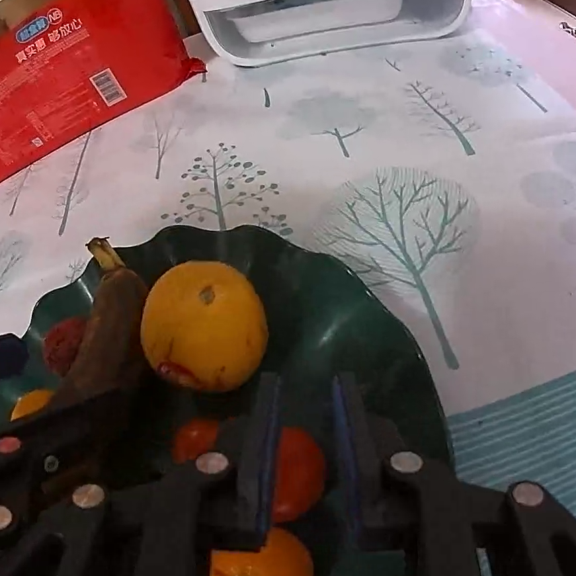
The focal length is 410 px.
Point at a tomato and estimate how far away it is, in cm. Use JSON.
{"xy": [299, 475], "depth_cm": 12.9}
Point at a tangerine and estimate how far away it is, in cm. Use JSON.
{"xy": [260, 575], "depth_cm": 10.2}
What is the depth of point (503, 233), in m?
0.194
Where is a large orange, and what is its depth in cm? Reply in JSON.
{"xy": [204, 326], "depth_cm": 13.9}
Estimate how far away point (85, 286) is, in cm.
20.3
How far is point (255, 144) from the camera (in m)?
0.274
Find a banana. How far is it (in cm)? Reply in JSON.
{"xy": [107, 333], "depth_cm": 16.5}
